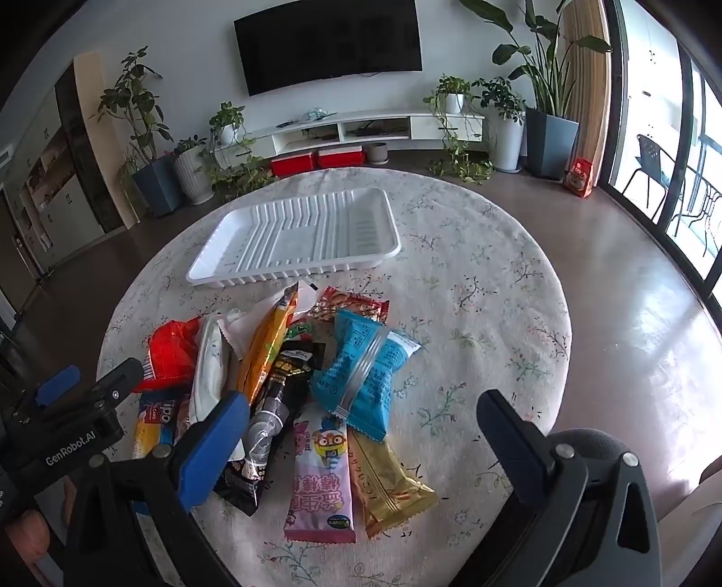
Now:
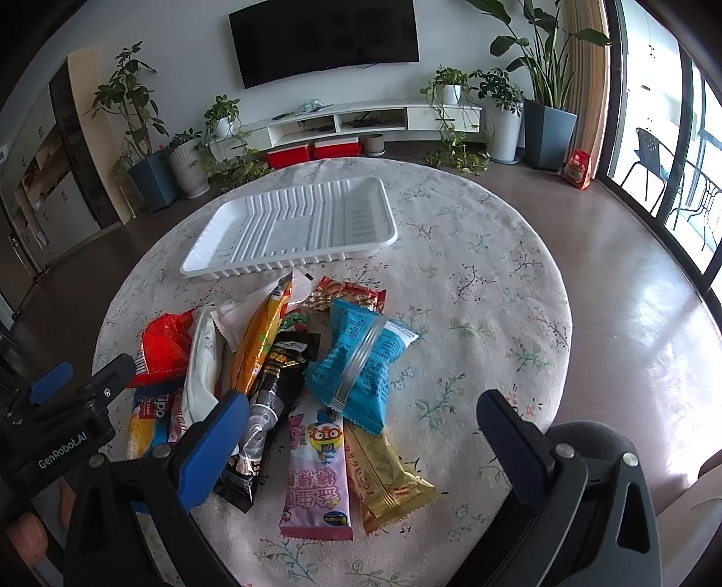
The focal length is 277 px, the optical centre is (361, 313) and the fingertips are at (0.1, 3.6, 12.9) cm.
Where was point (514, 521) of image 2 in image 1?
[514, 522]
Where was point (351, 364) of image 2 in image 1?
[355, 373]
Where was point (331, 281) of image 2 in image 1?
[335, 292]
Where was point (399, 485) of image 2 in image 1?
[401, 490]
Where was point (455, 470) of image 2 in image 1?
[454, 476]
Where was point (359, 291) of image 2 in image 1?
[363, 301]
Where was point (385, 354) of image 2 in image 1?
[388, 364]
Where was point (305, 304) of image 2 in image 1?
[310, 313]
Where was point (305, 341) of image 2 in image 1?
[310, 350]
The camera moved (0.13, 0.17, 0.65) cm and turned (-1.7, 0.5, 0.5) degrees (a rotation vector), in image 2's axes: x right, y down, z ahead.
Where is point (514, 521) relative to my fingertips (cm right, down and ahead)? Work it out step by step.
In image 1: (514, 522)
Lens distortion: too large to triangulate
Depth by eye ≈ 11.8 cm
Right of the camera ≈ 9.7 cm
Down from the camera ≈ 13.2 cm
From the fingertips = (right, down, depth) - fingertips = (9.7, 13.2, 11.8) - (0.1, 3.6, 12.9) = (9.6, 9.6, -1.1) cm
Between the fingers? no
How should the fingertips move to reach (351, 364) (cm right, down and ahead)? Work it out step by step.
In image 1: (355, 373)
Lens distortion: small
With the camera's turn undone = (355, 373) rotated by (1.7, -0.5, -0.5) degrees = (353, 365)
Shift in x = 353 - 351 = 2 px, too small to triangulate
Depth by eye ≈ 17.5 cm
Right of the camera = (x - centre x) × depth / focal length = (351 - 361) × 17.5 / 277 = -0.6 cm
Down from the camera = (y - centre y) × depth / focal length = (364 - 313) × 17.5 / 277 = 3.2 cm
From the fingertips = (right, down, depth) - fingertips = (-0.6, 3.2, 17.5) - (0.1, 3.6, 12.9) = (-0.7, -0.4, 4.6) cm
Between the fingers? no
